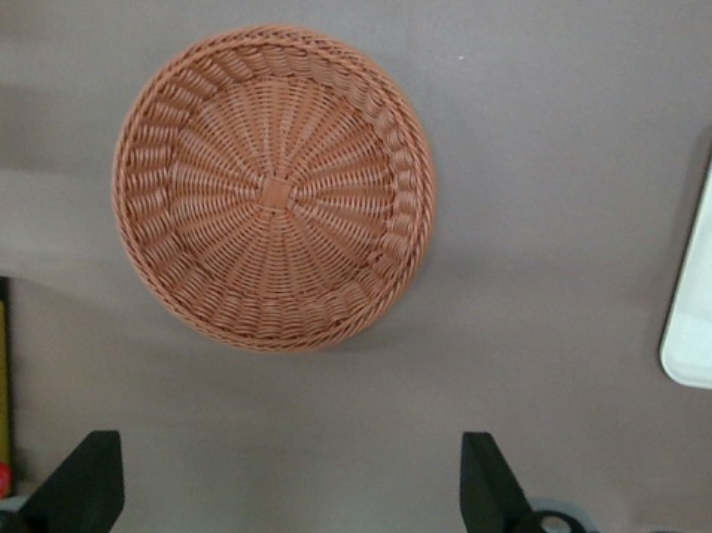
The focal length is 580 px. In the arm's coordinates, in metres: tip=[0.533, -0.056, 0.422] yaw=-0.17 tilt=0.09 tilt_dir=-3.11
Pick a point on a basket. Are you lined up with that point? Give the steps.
Basket: at (273, 173)
Spot straight below the gripper: (359, 233)
Error right in the image ≈ -0.082 m
Error up in the image ≈ 0.059 m
Image right, in the arm's axes = (cos(yaw), sin(yaw)) = (cos(-0.17), sin(-0.17)) = (0.986, -0.169)
Image up, in the arm's axes = (-sin(yaw), cos(yaw)) = (0.169, 0.986)
Move = error right · image right + error up · image up = -0.082 · (0.986, -0.169) + 0.059 · (0.169, 0.986) = (-0.071, 0.072) m
Goal = tip + move = (0.533, -0.056) + (-0.071, 0.072) = (0.462, 0.016) m
Length of the move = √((-0.071)² + 0.072²) = 0.101 m
Lined up (within 0.02 m)? 0.101 ≥ 0.02, so no
